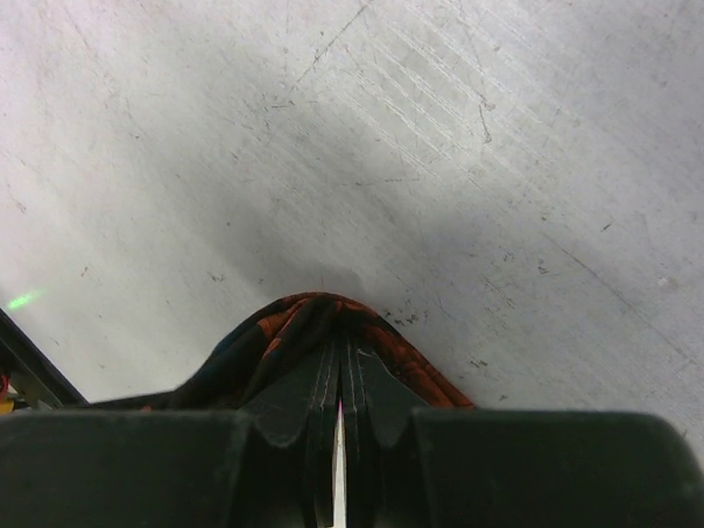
Seen from the camera, which is farther off, pixel column 321, row 295 or pixel column 189, row 345?
Pixel column 189, row 345.
How do pixel column 267, row 317 and pixel column 62, row 75 compare, which is closer to the camera?
Pixel column 267, row 317.
How far is pixel column 44, row 237 from where the picture was taken (m)? Round it.
0.24 m.
Need depth of pixel column 613, row 259 from the camera. Measure in m. Round it.
0.10 m.
How far from pixel column 189, row 345 is pixel column 267, row 317 (m)? Round it.
0.09 m.
